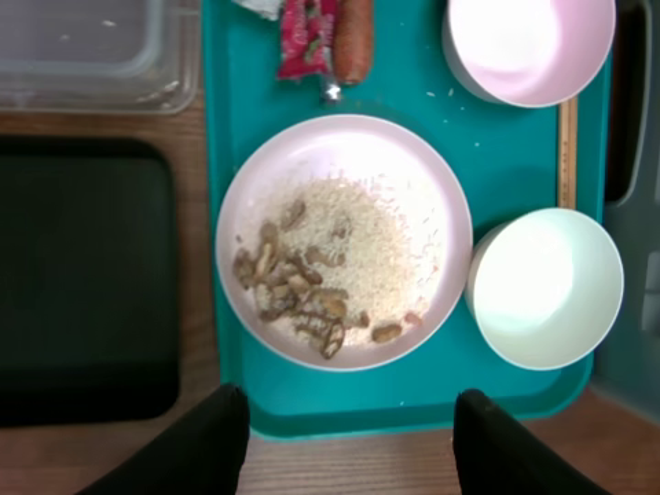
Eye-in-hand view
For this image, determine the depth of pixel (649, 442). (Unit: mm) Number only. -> 394
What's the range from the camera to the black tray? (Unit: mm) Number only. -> 326
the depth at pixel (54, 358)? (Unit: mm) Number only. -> 335
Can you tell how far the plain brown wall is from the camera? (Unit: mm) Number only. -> not found
